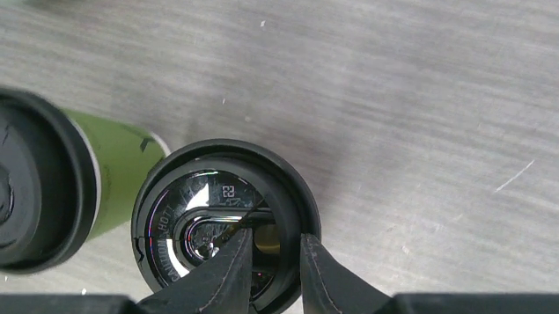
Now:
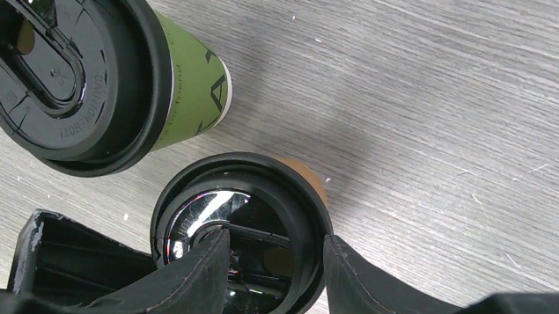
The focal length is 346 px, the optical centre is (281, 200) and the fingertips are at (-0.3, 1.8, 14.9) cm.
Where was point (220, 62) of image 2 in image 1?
[158, 144]
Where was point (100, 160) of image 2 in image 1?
[37, 257]
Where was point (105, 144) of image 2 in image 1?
[38, 244]
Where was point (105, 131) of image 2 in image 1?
[34, 233]
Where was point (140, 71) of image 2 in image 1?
[64, 178]
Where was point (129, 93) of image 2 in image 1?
[54, 198]
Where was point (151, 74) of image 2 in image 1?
[74, 180]
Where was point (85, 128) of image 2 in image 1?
[16, 235]
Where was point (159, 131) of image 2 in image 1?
[90, 223]
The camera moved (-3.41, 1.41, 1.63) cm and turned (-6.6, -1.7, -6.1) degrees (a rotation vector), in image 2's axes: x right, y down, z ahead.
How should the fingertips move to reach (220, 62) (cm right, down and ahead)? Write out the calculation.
In image 1: (158, 144)
Lens distortion: small
Without the rotation = (158, 144) rotated by (6.6, 1.7, 6.1) degrees = (175, 90)
Parallax in x = 175 - 220 = -45 px
Pixels from centre = 175 - 281 = -106 px
Depth = (focal length * move right - pixels from centre * move ahead) / parallax = (346 * (-3.41) - (-106) * 1.63) / (-45) = (-1179.86 - (-172.78)) / (-45) = -1007.08 / (-45) = 22.4 cm
Right of the camera = (x - centre x) * depth / focal length = (220 - 281) * 22.4 / 346 = -3.9 cm
Down from the camera = (y - centre y) * depth / focal length = (62 - 200) * 22.4 / 346 = -8.9 cm
From the fingertips = (right, down, depth) - fingertips = (-3.9, -8.9, 22.4) - (-0.3, 1.8, 14.9) = (-3.6, -10.7, 7.5) cm
Would closing now pinch that exact spot? no
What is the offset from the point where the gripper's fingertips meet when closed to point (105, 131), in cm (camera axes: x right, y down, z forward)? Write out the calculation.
In image 1: (34, 233)
Lens distortion: small
Without the rotation = (34, 233) rotated by (6.6, 1.7, 6.1) degrees = (49, 168)
Parallax in x = 49 - 105 = -56 px
Pixels from centre = 49 - 281 = -232 px
Depth = (focal length * move right - pixels from centre * move ahead) / parallax = (346 * (-3.41) - (-232) * 1.63) / (-56) = (-1179.86 - (-378.16)) / (-56) = -801.7 / (-56) = 14.3 cm
Right of the camera = (x - centre x) * depth / focal length = (105 - 281) * 14.3 / 346 = -7.3 cm
Down from the camera = (y - centre y) * depth / focal length = (131 - 200) * 14.3 / 346 = -2.9 cm
From the fingertips = (right, down, depth) - fingertips = (-7.3, -2.9, 14.3) - (-0.3, 1.8, 14.9) = (-7.0, -4.7, -0.6) cm
Would closing now pinch that exact spot? no
